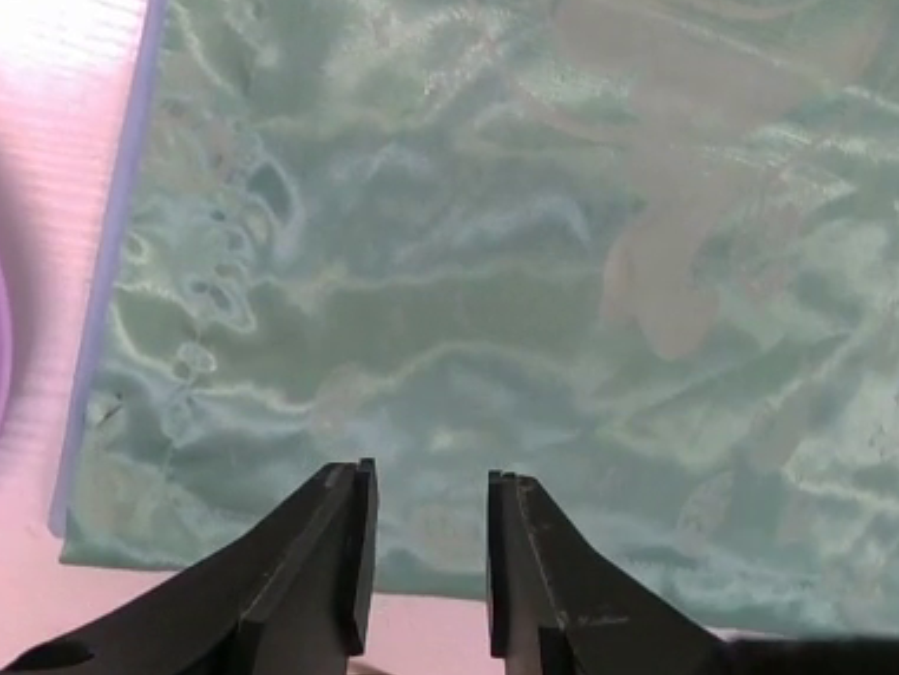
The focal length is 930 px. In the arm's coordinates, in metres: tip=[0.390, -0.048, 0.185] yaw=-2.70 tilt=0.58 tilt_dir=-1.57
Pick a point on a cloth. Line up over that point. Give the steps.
Cloth: at (652, 213)
Going straight down, the gripper lands at: (307, 256)
Gap right in the picture ≈ 0.121 m
Gap up in the picture ≈ 0.009 m
Picture right, in the arm's axes = (cos(yaw), sin(yaw)) = (cos(-2.70), sin(-2.70)) = (-0.904, -0.427)
Picture up, in the arm's axes = (-sin(yaw), cos(yaw)) = (0.427, -0.904)
Move = gap right × picture right + gap up × picture up = 0.121 × (-0.904, -0.427) + 0.009 × (0.427, -0.904) = (-0.106, -0.060) m
New position = tip + move = (0.390, -0.048) + (-0.106, -0.060) = (0.284, -0.108) m
Distance to move = √((-0.106)² + (-0.060)²) = 0.122 m
Already lined up (within 0.02 m)? 0.122 ≥ 0.02, so no
